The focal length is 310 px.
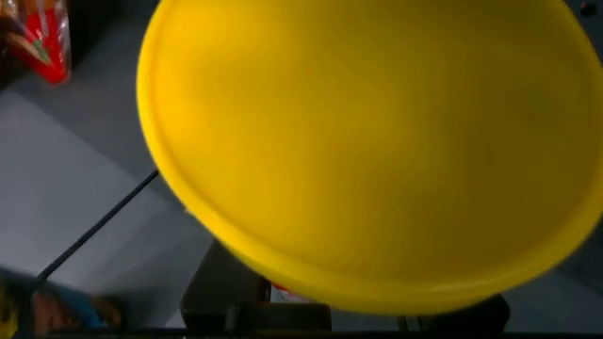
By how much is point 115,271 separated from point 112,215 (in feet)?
0.168

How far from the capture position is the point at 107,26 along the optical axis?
38.2 cm

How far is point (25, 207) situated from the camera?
0.264m

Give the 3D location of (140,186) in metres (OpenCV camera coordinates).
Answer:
(-0.144, 0.015, 0.281)

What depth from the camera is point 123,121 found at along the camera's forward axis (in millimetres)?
318

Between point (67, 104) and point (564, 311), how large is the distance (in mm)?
512

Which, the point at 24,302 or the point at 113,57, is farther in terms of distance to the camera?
the point at 113,57

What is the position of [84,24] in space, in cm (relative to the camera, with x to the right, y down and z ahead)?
(-26.8, -18.3, 38.2)

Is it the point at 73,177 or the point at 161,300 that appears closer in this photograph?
the point at 161,300

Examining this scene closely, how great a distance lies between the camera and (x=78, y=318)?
0.160 m

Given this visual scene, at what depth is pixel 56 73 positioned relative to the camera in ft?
1.051

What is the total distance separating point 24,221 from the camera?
0.258 metres

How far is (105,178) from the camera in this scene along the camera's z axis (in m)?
0.285

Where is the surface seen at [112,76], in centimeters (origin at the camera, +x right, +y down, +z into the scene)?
(-21.0, -10.6, 34.5)

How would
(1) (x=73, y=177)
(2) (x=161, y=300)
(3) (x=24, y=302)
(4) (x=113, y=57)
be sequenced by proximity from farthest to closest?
1. (4) (x=113, y=57)
2. (1) (x=73, y=177)
3. (2) (x=161, y=300)
4. (3) (x=24, y=302)

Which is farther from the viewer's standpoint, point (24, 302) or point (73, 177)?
point (73, 177)

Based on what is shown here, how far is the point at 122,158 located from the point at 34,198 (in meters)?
0.076

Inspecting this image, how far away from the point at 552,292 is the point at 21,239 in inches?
17.82

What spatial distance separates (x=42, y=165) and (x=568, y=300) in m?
0.488

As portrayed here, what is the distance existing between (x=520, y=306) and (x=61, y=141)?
44.7 cm

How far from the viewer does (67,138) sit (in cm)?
30.2

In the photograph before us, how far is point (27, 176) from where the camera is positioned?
27.9 centimetres

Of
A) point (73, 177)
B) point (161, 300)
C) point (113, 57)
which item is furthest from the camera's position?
point (113, 57)
